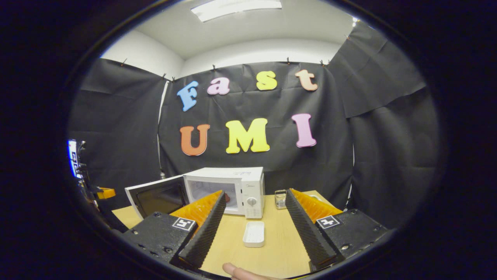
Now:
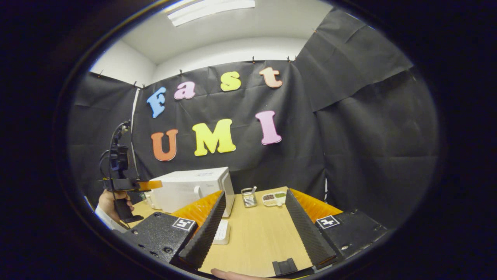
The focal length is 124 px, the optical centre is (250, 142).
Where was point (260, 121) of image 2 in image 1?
[296, 123]
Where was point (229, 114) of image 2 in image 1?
[264, 113]
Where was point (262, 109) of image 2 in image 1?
[298, 112]
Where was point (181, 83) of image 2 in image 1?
[215, 78]
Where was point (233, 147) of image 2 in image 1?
[267, 148]
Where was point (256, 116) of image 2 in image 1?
[292, 117]
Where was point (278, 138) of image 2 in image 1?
[313, 142]
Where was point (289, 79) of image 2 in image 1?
[323, 83]
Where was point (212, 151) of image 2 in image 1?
[245, 149]
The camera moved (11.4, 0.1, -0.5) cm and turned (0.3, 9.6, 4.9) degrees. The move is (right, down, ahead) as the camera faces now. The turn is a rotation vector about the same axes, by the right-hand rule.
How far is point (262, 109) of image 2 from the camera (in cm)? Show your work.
Match in image 1: (298, 112)
Lens distortion: too large to triangulate
Depth by eye ~ 102.0 cm
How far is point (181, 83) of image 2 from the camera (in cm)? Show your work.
Match in image 1: (215, 78)
Lens distortion: too large to triangulate
Depth by eye ~ 100.5 cm
